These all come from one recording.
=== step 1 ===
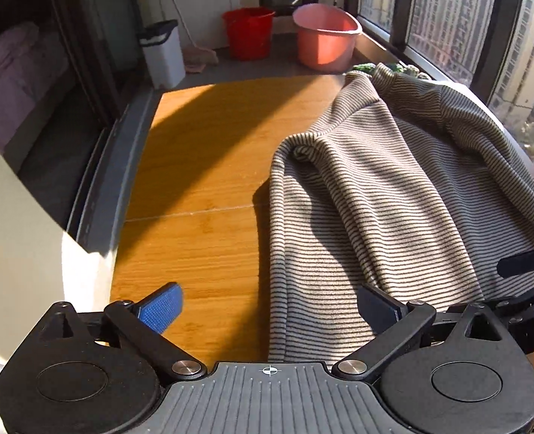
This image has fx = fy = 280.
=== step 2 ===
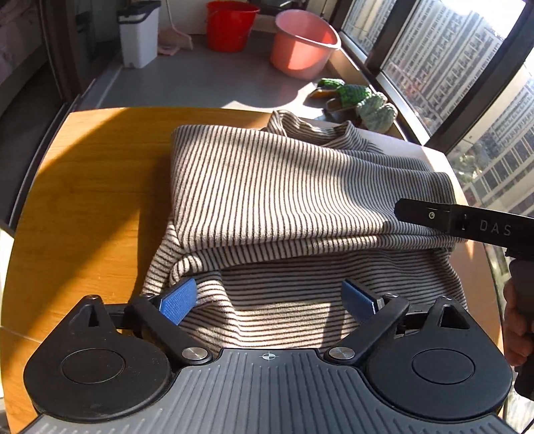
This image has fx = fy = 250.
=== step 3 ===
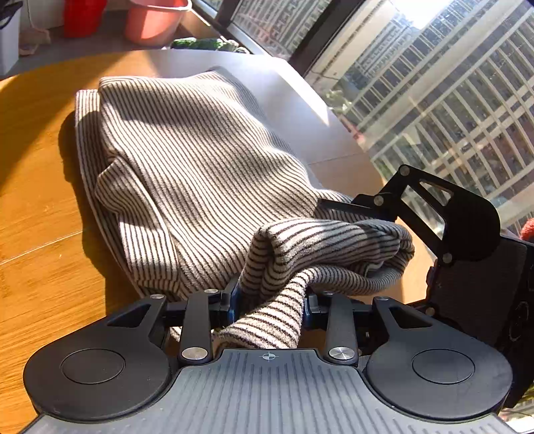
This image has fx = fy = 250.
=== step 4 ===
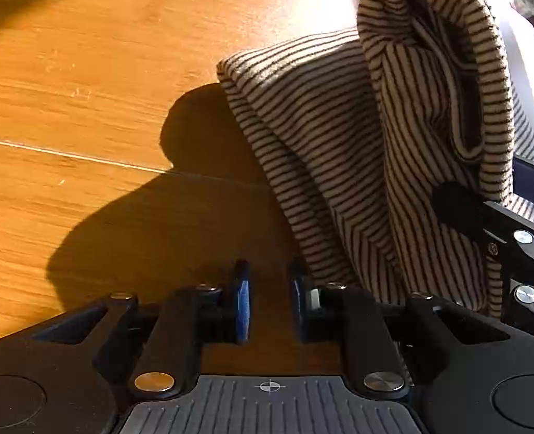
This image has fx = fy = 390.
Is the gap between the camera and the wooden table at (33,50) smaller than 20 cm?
yes
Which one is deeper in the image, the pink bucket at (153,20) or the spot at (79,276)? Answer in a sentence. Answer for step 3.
The pink bucket at (153,20) lies farther out.
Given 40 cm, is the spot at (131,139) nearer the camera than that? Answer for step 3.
yes
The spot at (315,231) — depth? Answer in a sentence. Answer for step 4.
The spot at (315,231) sits about 17 cm away.
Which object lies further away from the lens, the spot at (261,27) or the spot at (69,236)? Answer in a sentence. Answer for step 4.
It would be the spot at (261,27).
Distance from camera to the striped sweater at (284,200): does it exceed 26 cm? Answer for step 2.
no
